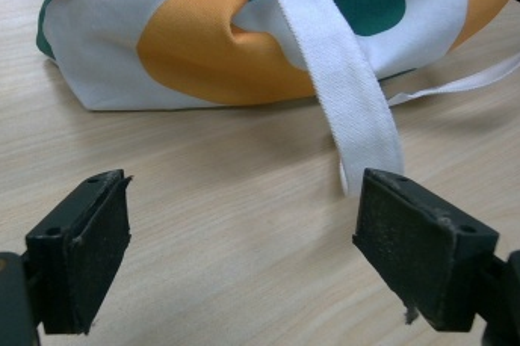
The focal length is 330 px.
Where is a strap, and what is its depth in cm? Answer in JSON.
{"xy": [349, 94], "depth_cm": 12.1}
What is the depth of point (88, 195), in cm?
8.0
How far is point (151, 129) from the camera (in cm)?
20.0
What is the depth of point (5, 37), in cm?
23.5
